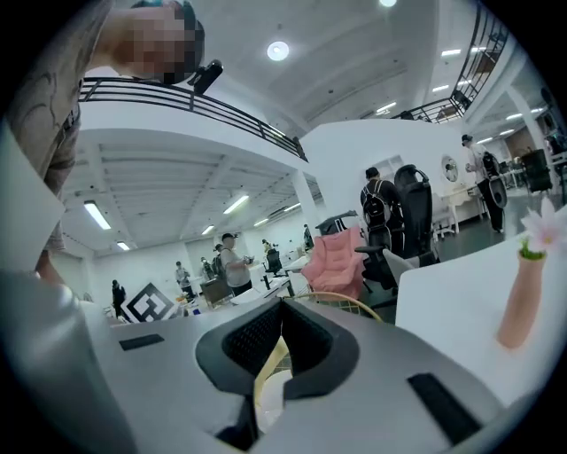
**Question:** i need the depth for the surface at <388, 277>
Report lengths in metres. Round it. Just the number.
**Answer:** 0.78

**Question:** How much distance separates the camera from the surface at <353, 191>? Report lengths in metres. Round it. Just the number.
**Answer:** 2.90

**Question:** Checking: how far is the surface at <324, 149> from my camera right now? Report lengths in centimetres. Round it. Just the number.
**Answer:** 322

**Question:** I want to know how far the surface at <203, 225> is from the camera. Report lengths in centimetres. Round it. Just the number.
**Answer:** 465

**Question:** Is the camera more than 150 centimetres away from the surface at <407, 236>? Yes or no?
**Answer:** no

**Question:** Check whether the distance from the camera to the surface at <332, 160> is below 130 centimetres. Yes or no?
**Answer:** no

